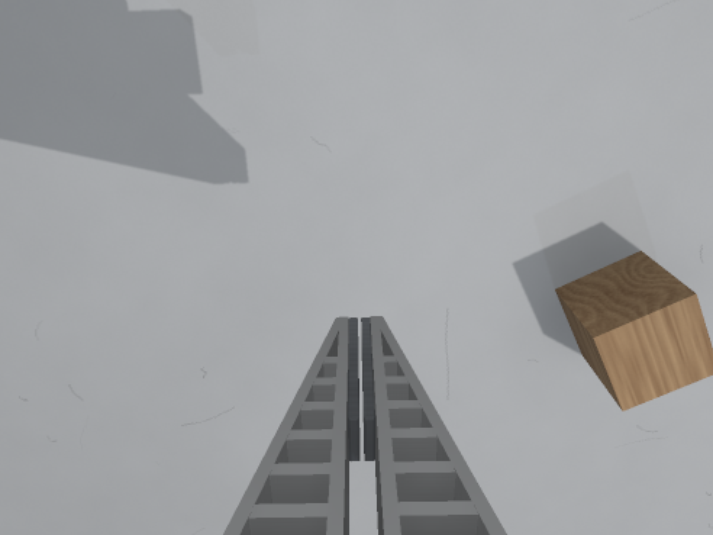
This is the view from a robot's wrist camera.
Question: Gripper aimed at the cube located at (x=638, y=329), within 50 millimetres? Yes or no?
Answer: No.

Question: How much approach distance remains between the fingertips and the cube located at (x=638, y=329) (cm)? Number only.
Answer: 4

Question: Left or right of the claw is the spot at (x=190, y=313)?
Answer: left

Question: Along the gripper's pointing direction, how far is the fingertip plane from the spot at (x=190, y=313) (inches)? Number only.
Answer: 3

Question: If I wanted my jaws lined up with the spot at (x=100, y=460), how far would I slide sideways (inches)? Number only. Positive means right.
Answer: -4

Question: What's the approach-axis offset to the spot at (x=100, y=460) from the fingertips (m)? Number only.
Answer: 0.06

